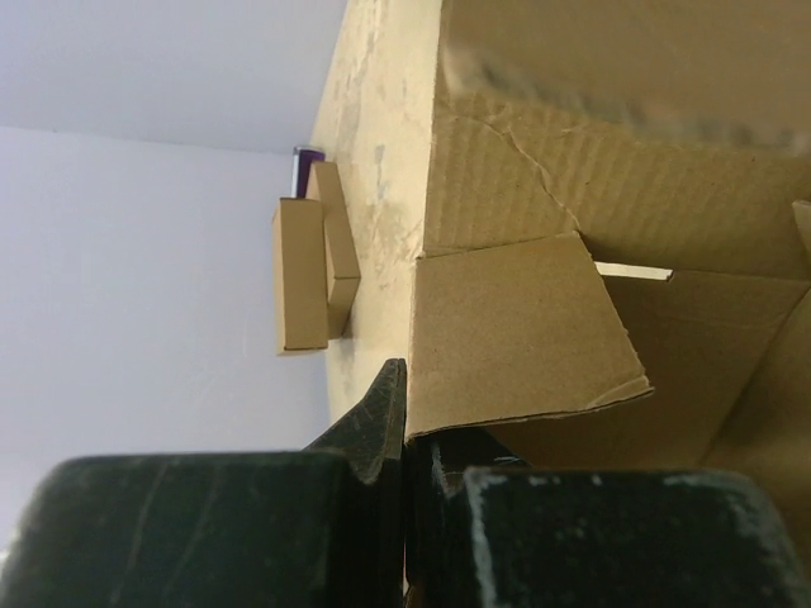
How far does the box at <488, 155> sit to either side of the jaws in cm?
1.6 cm right

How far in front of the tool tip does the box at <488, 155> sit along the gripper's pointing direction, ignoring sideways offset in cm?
0.6 cm

